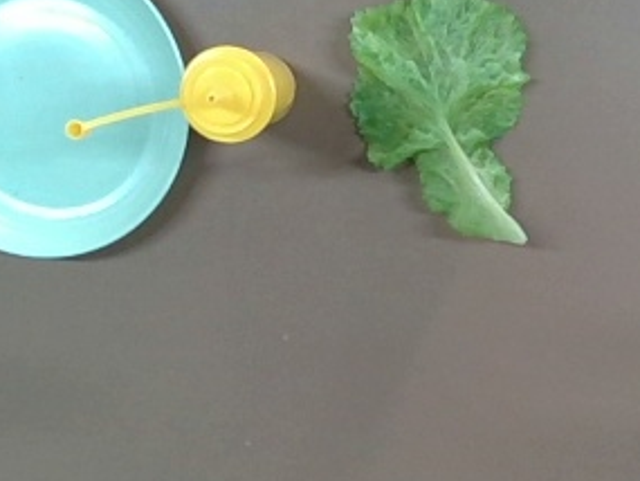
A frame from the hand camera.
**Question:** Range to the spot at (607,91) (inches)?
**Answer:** 21.7

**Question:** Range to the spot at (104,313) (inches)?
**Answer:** 24.1

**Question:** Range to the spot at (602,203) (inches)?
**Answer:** 22.2

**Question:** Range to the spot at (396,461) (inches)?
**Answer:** 24.0

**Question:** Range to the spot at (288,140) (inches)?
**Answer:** 22.8

